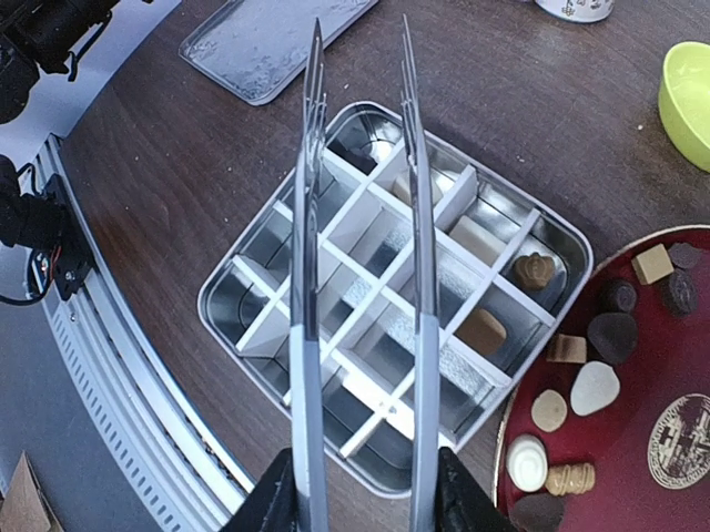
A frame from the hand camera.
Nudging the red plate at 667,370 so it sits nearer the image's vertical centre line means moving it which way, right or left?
Left.

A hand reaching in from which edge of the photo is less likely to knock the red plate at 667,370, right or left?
Left.

